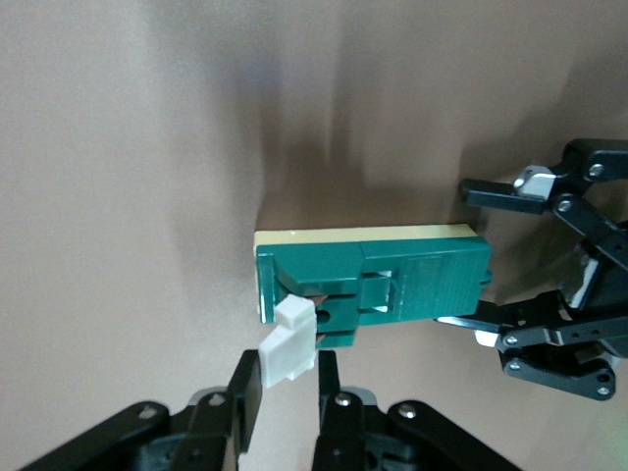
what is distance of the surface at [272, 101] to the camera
6.7 inches

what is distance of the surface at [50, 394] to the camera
9.5 inches

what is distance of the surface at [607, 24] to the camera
6.6 inches

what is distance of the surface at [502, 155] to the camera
7.7 inches

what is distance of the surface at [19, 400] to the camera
9.5 inches

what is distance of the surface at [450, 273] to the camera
7.6 inches

